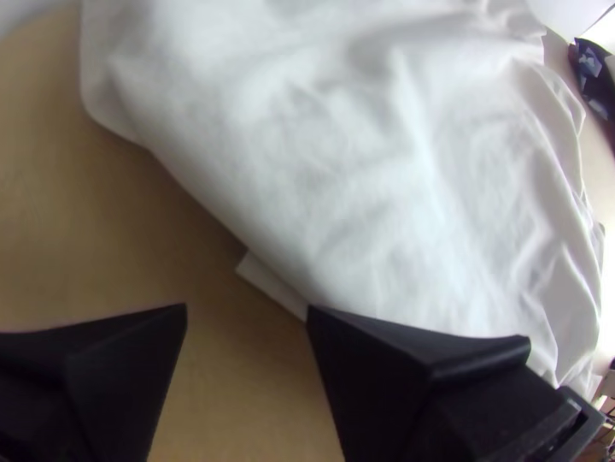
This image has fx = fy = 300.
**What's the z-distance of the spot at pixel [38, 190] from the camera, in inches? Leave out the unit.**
5.3

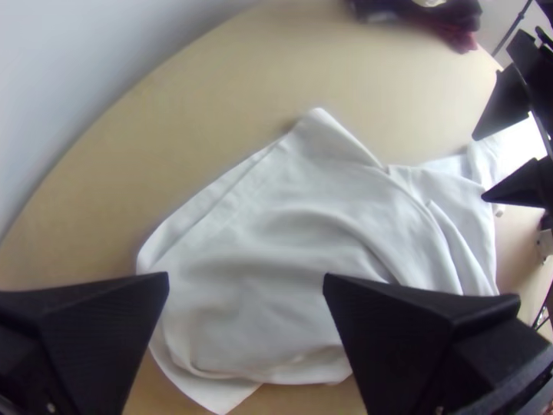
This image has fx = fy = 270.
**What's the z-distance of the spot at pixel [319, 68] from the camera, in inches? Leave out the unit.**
13.8

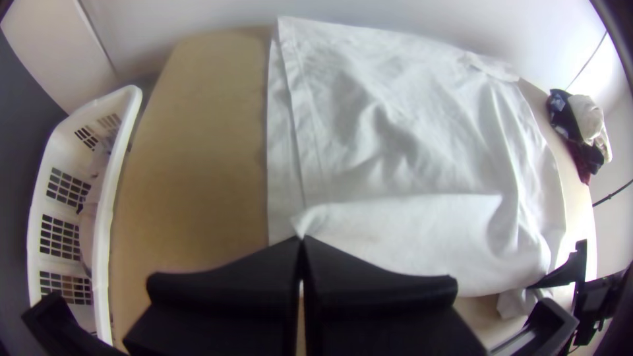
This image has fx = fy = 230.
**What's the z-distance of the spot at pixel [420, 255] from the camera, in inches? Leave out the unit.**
8.2

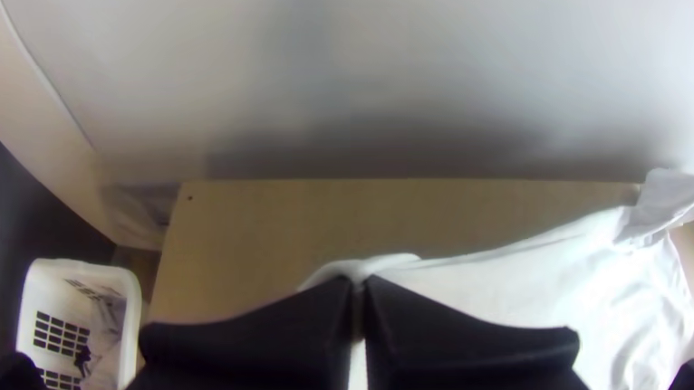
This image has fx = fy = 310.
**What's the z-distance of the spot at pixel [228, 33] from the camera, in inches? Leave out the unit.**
13.7

